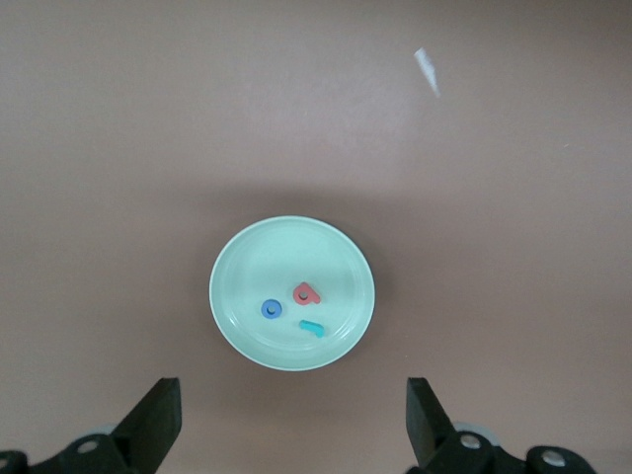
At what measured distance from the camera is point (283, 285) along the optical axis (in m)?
0.48

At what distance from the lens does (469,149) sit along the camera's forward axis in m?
0.44

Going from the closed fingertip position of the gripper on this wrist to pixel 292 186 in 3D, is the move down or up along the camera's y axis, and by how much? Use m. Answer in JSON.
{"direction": "up", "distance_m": 0.128}

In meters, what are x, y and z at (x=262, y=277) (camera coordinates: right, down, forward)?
(-0.071, 0.046, 0.479)

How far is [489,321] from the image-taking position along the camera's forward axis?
1.614 ft

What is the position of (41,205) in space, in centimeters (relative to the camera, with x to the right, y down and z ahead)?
(-34.2, -4.4, 46.8)

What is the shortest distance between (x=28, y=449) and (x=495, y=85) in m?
0.79

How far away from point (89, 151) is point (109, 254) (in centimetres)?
12.7

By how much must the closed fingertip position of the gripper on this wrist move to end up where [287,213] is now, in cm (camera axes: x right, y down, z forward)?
(-2.8, -9.6, 30.2)

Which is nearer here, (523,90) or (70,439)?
(523,90)

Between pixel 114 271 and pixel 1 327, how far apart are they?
181 mm

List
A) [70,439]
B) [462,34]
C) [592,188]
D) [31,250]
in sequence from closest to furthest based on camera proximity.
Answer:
[462,34], [592,188], [31,250], [70,439]

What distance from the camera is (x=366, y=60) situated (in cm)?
42.3

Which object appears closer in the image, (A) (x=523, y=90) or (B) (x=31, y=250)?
(A) (x=523, y=90)

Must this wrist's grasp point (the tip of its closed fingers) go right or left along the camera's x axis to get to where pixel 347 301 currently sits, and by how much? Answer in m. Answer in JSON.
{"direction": "right", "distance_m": 0.046}

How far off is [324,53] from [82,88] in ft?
0.92

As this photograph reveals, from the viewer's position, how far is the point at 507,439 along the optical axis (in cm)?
53.3

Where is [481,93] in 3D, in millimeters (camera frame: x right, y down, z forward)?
(183, -167, 429)

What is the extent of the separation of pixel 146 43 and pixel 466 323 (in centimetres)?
50.8

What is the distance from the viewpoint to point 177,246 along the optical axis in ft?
1.57

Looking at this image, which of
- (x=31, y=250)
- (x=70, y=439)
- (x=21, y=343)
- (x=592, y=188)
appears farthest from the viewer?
(x=70, y=439)

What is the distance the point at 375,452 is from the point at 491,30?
55.8cm

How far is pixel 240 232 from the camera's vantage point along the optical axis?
0.44m

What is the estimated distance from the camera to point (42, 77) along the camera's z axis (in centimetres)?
43.4

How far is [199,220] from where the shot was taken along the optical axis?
18.48 inches

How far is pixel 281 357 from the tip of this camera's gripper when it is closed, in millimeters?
340
